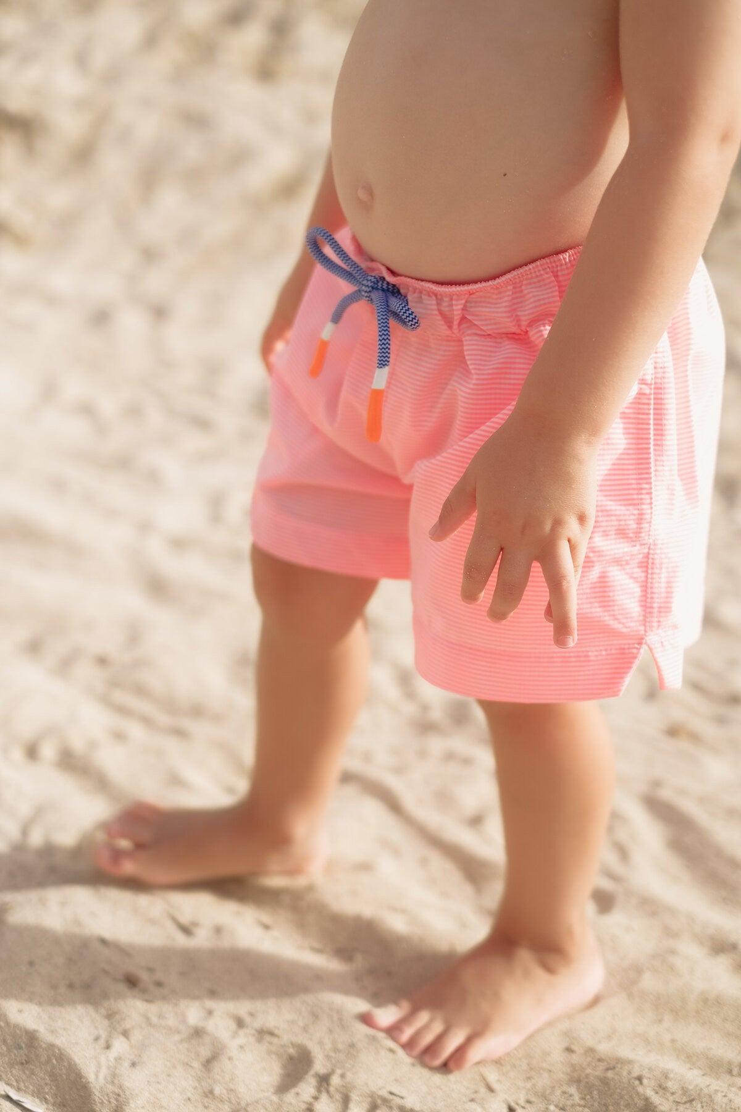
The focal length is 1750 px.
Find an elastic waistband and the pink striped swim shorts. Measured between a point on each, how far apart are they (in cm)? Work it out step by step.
Elastic waistband: at (486, 296), depth ≈ 90.9 cm
Pink striped swim shorts: at (438, 443), depth ≈ 93.5 cm
Offset in the image plane ≈ 7.8 cm
Depth offset = 93.5 - 90.9 = 2.6 cm
Straight-line distance = √(offset in the image plane² + depth offset²) = √(7.8² + 2.6²) = 8.2 cm
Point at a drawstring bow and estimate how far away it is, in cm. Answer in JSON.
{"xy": [382, 307], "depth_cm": 93.3}
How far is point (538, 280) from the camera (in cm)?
89.8
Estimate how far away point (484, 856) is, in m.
1.22
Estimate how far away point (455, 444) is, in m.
0.91
